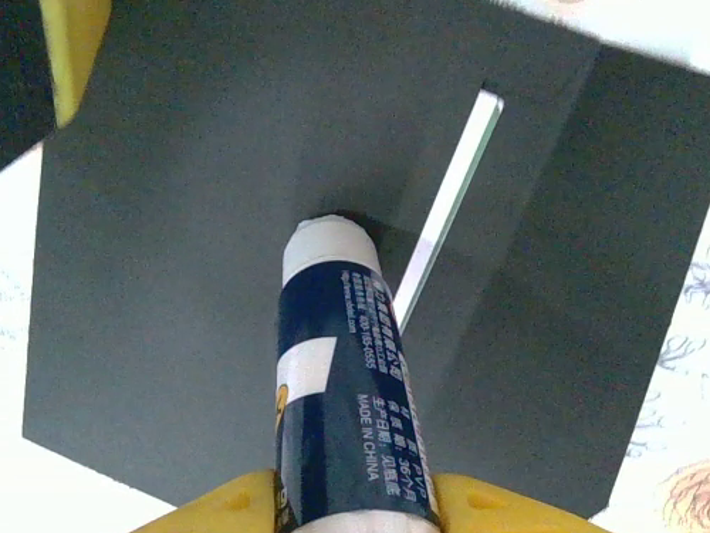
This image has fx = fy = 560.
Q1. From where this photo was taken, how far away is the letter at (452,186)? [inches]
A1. 5.1 in

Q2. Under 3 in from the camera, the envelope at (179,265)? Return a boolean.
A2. false

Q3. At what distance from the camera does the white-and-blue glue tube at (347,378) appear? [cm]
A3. 8.9 cm

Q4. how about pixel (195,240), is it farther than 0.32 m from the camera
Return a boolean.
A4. false

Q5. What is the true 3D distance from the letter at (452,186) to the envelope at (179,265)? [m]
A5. 0.078 m

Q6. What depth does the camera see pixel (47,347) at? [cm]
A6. 17.9 cm

